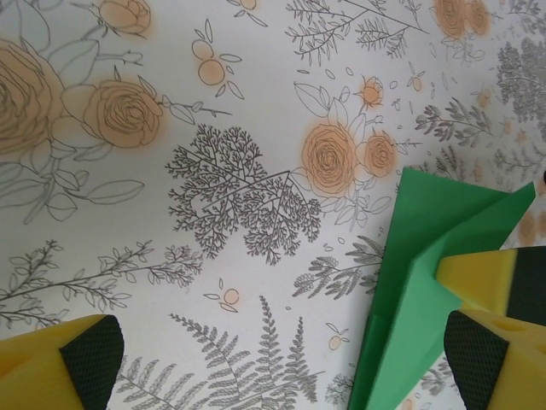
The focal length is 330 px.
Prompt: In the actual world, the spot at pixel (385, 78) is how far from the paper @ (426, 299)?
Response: About 13.9 cm

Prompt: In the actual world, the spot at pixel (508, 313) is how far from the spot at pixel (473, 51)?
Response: About 21.7 cm

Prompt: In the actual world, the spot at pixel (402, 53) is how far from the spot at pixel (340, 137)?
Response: About 8.3 cm

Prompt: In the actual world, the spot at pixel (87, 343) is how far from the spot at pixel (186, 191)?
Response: About 7.5 cm

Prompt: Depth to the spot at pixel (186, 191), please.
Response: About 14.3 cm

